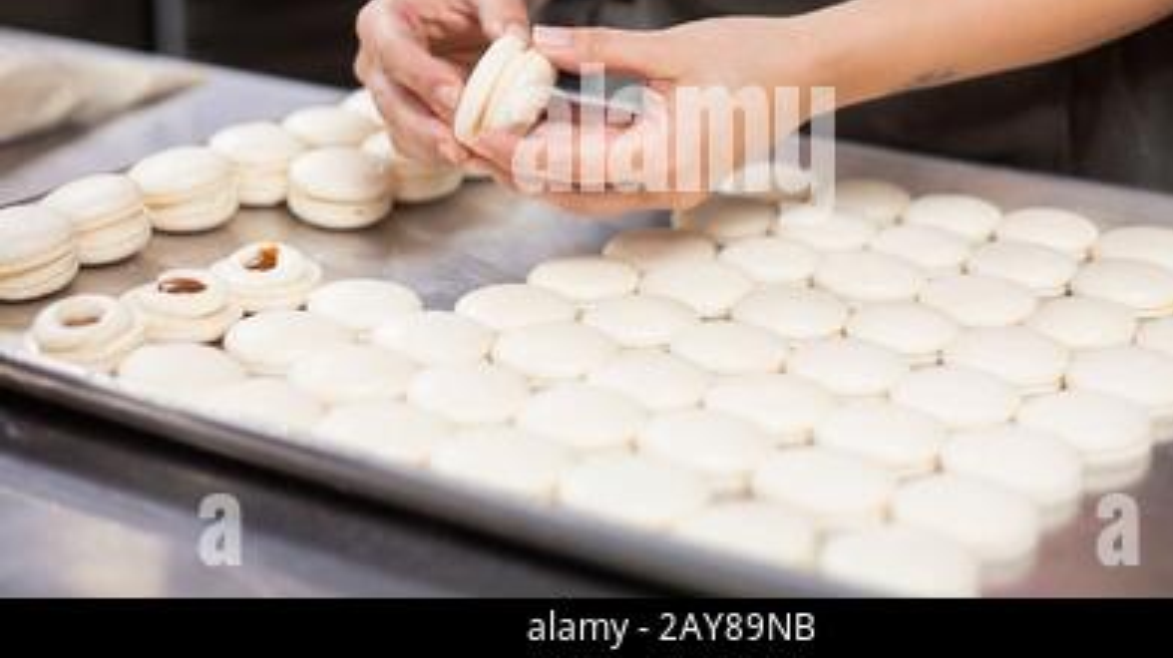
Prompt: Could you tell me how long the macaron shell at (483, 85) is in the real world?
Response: 4.3 centimeters

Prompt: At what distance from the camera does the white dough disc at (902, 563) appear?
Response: 83.8 centimeters

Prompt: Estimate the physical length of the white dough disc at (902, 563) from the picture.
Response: 4.9 centimeters

